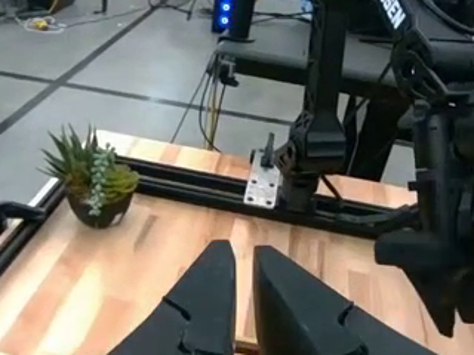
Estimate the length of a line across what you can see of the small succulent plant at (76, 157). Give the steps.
Physical span ≈ 14.0 cm
Endpoints: (51, 133), (119, 198)
Span in the image = √((119 − 51)² + (198 − 133)²) = 94 px
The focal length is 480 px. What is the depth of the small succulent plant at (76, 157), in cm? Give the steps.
Depth = focal length × physical span ÷ span in the image = 480 × 14.0 ÷ 94 = 71.5 cm
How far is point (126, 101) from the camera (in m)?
3.05
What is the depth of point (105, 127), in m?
2.75
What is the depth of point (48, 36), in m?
3.95
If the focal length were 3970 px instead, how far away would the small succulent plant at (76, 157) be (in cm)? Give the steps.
Depth = focal length × physical span ÷ span in the image = 3970 × 14.0 ÷ 94 = 591.3 cm
